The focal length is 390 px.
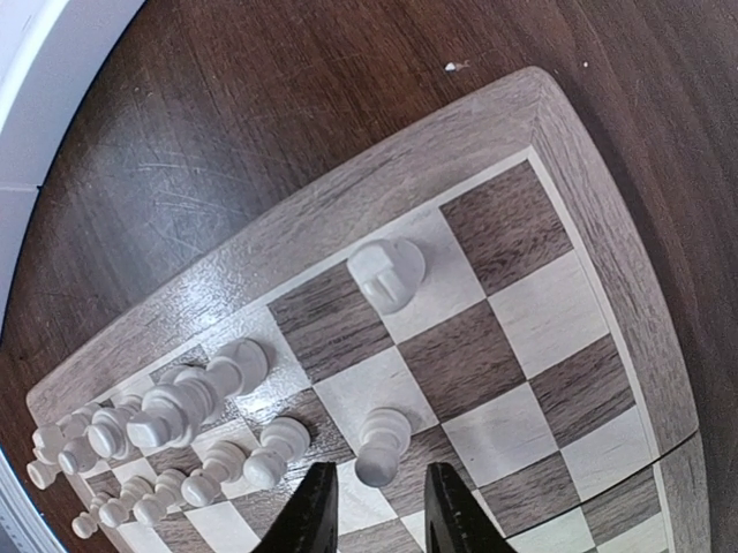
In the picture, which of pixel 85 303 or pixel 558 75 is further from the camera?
pixel 85 303

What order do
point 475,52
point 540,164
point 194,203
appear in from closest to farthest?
point 540,164
point 475,52
point 194,203

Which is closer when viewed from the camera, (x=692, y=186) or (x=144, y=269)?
(x=692, y=186)

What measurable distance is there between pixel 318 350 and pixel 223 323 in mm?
34

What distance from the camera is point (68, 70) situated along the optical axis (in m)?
0.130

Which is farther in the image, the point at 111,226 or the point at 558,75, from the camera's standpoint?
the point at 111,226

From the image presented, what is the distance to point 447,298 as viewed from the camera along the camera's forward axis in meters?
0.112

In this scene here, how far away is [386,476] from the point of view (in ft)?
0.307

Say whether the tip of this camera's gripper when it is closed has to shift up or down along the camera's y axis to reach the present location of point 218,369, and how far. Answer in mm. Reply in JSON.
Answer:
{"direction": "up", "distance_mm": 27}

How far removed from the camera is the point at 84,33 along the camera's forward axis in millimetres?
124

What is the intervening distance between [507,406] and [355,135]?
10.6cm

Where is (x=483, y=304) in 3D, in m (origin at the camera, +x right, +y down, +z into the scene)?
(0.032, 0.009, 0.111)

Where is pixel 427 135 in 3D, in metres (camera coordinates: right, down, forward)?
(0.015, -0.040, 0.109)

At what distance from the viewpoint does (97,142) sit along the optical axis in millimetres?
152

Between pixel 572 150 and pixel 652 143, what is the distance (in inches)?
2.10

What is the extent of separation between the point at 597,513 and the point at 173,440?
5.69 inches

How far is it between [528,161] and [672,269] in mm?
81

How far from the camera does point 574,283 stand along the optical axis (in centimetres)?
10.7

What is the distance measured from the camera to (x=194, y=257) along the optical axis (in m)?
0.149

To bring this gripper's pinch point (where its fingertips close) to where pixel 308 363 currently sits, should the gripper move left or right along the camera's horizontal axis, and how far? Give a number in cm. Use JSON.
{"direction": "left", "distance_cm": 2.3}

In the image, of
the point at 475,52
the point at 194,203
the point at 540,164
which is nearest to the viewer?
the point at 540,164

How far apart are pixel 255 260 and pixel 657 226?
0.147 m

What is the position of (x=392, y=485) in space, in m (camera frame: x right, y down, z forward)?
(0.006, 0.073, 0.121)

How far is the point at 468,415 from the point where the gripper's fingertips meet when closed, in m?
0.037

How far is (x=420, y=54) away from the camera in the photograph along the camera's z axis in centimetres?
12.9

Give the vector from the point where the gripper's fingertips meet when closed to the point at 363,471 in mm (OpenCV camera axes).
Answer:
(-5, -2, 2)

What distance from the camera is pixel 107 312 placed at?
0.524 feet
